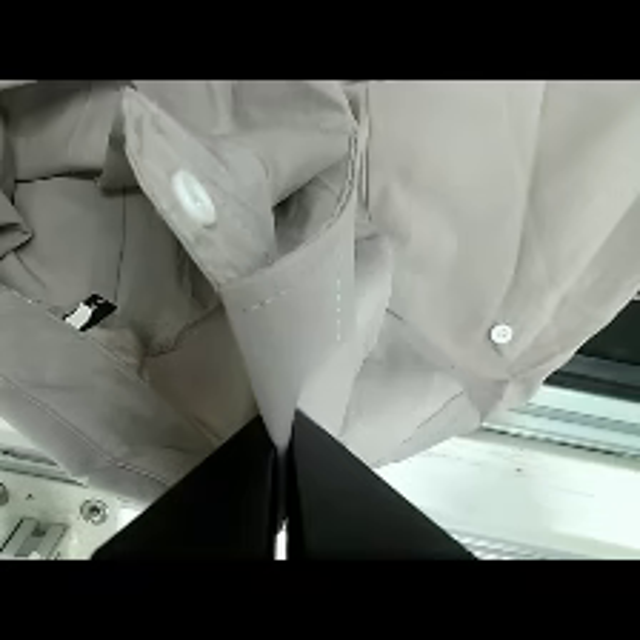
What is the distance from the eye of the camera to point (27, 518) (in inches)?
18.59

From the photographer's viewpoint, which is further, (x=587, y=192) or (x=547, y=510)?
(x=547, y=510)

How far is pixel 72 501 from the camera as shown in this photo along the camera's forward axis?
18.38 inches

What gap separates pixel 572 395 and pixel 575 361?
2.4 centimetres

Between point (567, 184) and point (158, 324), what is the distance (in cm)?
20.0

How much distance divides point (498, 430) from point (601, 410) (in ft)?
0.208

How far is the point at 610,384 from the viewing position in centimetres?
40.7

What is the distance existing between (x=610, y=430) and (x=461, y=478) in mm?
97

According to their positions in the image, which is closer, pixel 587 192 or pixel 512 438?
pixel 587 192

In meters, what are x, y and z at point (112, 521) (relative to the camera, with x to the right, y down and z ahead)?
(-0.118, 0.120, 0.470)

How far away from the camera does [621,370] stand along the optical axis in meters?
0.403

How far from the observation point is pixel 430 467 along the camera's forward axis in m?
0.439

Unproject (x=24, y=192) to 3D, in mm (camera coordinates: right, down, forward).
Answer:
(-130, -83, 338)

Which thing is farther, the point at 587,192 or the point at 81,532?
the point at 81,532

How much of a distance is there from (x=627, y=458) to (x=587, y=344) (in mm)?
87

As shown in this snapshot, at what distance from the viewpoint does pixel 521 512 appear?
44.5cm

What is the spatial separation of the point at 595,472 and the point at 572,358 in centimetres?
8.4

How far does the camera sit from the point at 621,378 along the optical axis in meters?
0.405

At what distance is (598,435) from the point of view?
420 millimetres

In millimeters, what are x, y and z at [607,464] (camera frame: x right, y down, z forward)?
(214, 71, 427)

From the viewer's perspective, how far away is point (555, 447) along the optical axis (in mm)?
426
